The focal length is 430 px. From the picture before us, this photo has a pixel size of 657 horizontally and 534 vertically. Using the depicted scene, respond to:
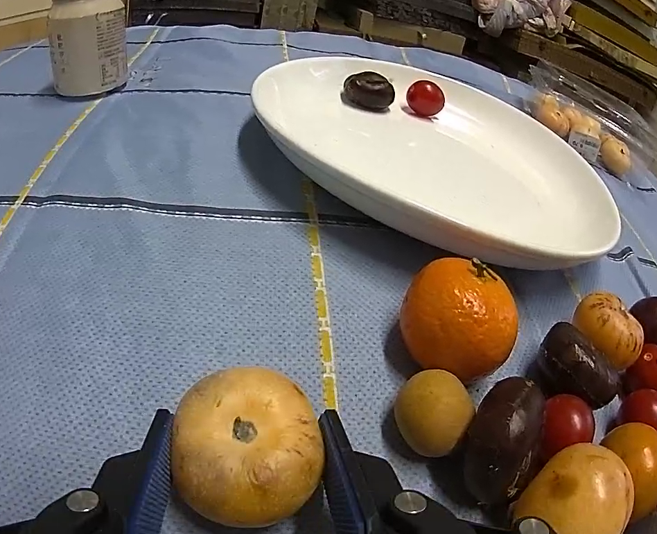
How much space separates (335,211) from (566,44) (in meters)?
1.406

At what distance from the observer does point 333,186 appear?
7.80 inches

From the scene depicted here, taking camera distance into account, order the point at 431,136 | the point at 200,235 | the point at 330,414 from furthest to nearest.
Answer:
the point at 431,136, the point at 200,235, the point at 330,414

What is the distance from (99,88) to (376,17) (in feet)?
3.640

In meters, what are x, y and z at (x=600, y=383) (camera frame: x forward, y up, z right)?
(0.142, -0.042, 0.112)

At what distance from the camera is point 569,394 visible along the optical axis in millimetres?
146

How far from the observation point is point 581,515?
9.2 centimetres

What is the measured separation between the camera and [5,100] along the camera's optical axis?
270mm

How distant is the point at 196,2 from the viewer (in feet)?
3.479

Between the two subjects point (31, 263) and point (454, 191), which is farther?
point (454, 191)

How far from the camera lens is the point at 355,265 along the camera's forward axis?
0.641 ft

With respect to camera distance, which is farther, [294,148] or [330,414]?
[294,148]

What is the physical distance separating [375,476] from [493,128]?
1.096ft

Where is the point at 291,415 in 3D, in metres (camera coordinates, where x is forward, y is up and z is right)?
(0.104, -0.038, -0.009)

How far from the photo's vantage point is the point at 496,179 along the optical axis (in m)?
0.288

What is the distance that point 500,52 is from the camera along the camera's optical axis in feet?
4.015

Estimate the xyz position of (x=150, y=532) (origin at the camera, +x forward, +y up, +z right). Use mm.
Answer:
(72, -56, -36)

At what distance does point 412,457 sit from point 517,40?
1368mm

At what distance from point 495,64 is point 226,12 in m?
0.884

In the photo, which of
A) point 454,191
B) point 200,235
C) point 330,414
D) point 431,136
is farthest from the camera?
point 431,136

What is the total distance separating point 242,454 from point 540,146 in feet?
1.114

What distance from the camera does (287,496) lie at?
0.308 ft

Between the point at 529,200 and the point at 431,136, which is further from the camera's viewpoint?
the point at 431,136
